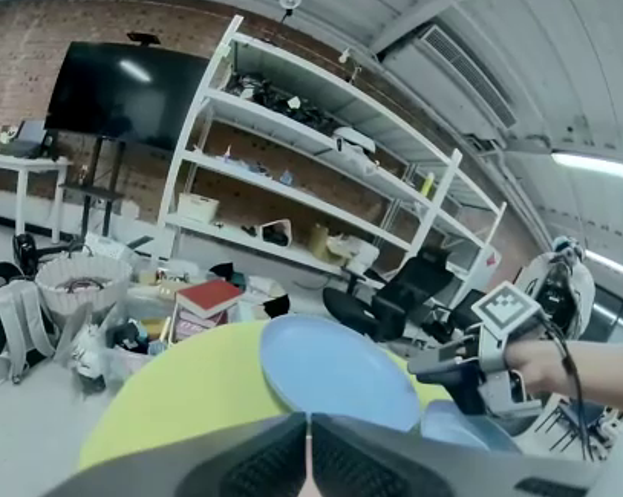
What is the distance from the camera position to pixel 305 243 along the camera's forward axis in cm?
234.5

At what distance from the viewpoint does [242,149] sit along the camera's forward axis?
6.609ft

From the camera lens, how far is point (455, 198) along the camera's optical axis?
2635 mm

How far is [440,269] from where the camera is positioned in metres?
1.49

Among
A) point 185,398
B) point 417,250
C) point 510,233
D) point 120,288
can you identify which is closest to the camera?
point 185,398

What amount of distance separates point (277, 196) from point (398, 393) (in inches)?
82.38

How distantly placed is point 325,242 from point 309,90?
123.1 cm

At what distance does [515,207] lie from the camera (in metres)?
3.10

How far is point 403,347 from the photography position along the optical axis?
2288 millimetres

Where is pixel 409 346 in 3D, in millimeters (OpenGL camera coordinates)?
(1151, -1098, -2386)

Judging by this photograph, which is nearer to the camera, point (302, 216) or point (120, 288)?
point (120, 288)

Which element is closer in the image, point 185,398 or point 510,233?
point 185,398

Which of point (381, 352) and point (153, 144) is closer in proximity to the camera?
point (381, 352)

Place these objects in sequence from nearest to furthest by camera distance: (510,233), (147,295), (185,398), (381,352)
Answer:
(185,398) < (381,352) < (147,295) < (510,233)

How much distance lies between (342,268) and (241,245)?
3.320 ft

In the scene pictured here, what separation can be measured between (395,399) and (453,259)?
9.415 feet

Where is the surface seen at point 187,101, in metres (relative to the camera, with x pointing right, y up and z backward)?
(-0.825, 1.044, -1.411)

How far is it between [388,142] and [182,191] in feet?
6.34

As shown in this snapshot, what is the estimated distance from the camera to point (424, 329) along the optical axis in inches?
78.85

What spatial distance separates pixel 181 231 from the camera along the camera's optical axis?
6.509 feet

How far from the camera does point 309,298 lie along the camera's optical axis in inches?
91.44

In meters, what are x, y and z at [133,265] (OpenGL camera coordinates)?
(-1.109, -0.059, -1.245)

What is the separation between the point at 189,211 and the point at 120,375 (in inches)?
43.60
